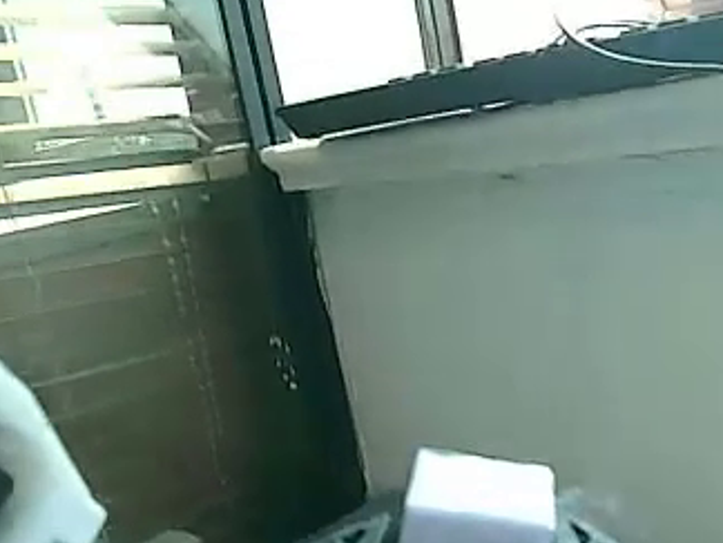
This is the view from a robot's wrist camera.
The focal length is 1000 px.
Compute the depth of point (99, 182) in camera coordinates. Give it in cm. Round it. 67 centimeters
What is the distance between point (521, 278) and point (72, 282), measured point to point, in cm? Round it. 28 centimeters
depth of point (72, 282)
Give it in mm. 661 millimeters
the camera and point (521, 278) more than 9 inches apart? Yes
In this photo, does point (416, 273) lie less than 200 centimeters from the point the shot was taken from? Yes
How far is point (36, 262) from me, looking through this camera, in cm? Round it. 65 centimeters
